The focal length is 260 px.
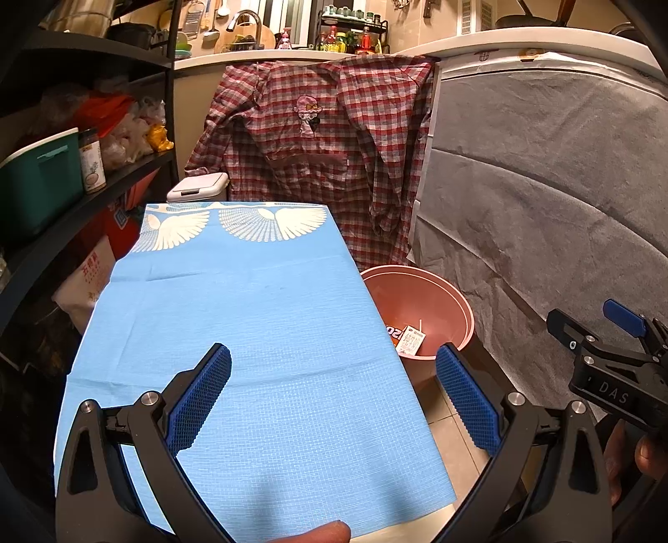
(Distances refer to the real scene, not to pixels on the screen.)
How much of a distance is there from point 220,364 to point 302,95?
878 millimetres

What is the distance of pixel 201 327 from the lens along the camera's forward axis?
1.005 feet

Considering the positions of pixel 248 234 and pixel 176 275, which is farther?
pixel 248 234

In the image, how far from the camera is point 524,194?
0.325m

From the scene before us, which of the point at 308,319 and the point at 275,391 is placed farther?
the point at 308,319

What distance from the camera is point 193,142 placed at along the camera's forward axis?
0.776 metres

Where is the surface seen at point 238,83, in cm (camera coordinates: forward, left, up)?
(68.0, 34.1, 66.5)

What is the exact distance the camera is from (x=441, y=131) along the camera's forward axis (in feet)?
1.713

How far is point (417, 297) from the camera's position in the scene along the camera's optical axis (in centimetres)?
55.8

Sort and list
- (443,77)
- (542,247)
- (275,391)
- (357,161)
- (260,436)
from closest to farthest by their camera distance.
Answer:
(260,436)
(275,391)
(542,247)
(443,77)
(357,161)

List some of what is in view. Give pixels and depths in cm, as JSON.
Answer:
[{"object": "blue cloth", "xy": [259, 334], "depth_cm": 30.7}]

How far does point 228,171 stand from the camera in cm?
85.3

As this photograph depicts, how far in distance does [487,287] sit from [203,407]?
497 millimetres

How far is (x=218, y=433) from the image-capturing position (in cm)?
19.8

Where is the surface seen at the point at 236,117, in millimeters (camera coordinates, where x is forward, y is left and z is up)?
(739, 343, 540)

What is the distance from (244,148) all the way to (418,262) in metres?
0.725

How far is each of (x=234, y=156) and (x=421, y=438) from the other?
979 mm

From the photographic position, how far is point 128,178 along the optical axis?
0.475 metres
